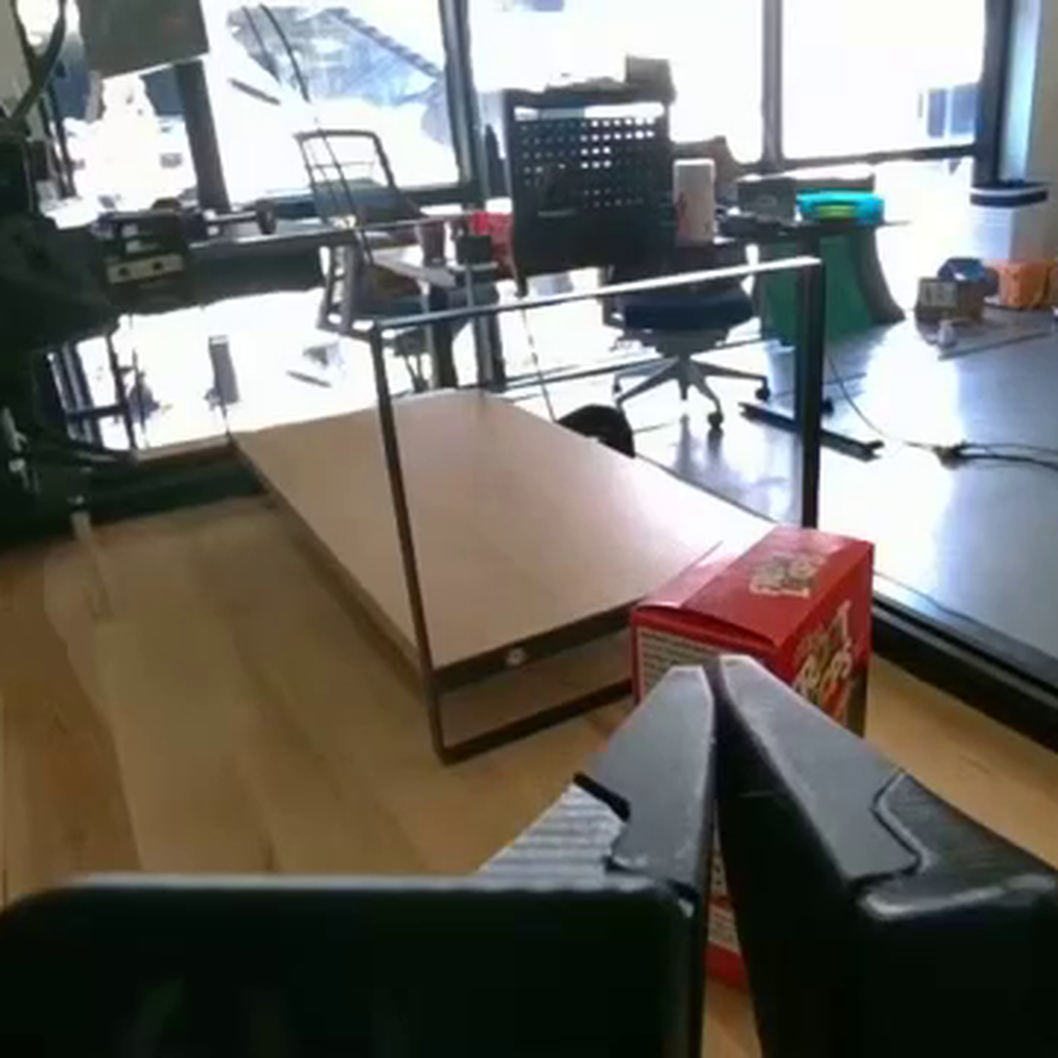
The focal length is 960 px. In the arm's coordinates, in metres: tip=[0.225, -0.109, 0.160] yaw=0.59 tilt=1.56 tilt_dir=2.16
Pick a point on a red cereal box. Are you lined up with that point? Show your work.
Red cereal box: pixel (768, 603)
Spot straight below the gripper: below the image
Error right in the image ≈ 0.025 m
Error up in the image ≈ 0.133 m
Image right, in the arm's axes = (cos(yaw), sin(yaw)) = (cos(0.59), sin(0.59)) = (0.831, 0.556)
Image up, in the arm's axes = (-sin(yaw), cos(yaw)) = (-0.556, 0.831)
Move = error right · image right + error up · image up = 0.025 · (0.831, 0.556) + 0.133 · (-0.556, 0.831) = (-0.053, 0.124) m
Target = tip + move = (0.225, -0.109) + (-0.053, 0.124) = (0.172, 0.015) m
Length of the move = √((-0.053)² + 0.124²) = 0.135 m
Lined up (within 0.02 m)? 0.135 ≥ 0.02, so no
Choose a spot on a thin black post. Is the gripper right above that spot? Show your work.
Thin black post: pixel (415, 603)
Spot straight below the gripper: below the image
Error right in the image ≈ -0.104 m
Error up in the image ≈ 0.268 m
Image right, in the arm's axes = (cos(yaw), sin(yaw)) = (cos(0.59), sin(0.59)) = (0.831, 0.556)
Image up, in the arm's axes = (-sin(yaw), cos(yaw)) = (-0.556, 0.831)
Move = error right · image right + error up · image up = -0.104 · (0.831, 0.556) + 0.268 · (-0.556, 0.831) = (-0.235, 0.165) m
Target = tip + move = (0.225, -0.109) + (-0.235, 0.165) = (-0.010, 0.056) m
Length of the move = √((-0.235)² + 0.165²) = 0.287 m
Lined up (within 0.02 m)? 0.287 ≥ 0.02, so no
